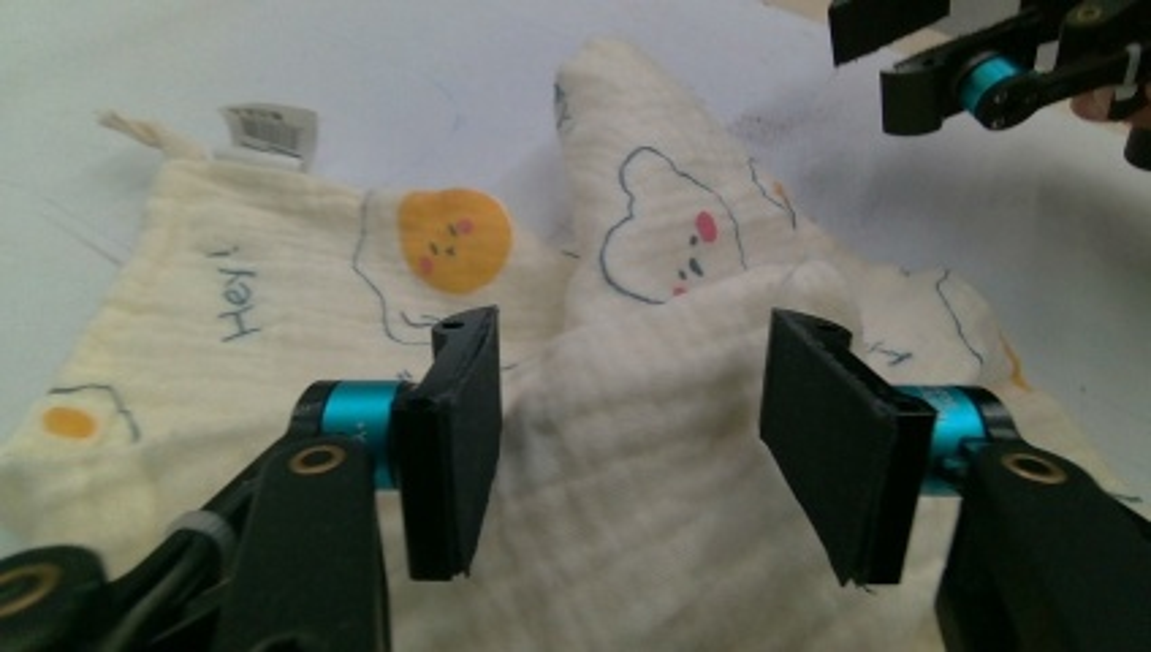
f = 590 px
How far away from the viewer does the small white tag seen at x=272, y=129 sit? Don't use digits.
Nineteen centimetres

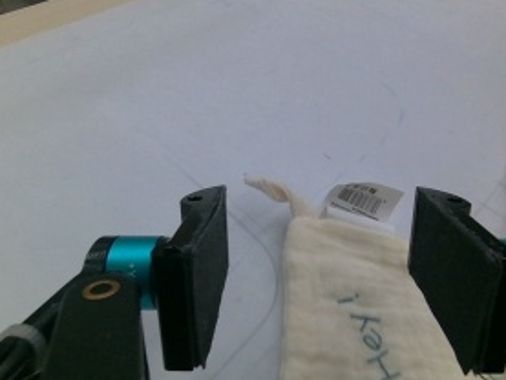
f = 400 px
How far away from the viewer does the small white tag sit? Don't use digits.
Eighteen centimetres

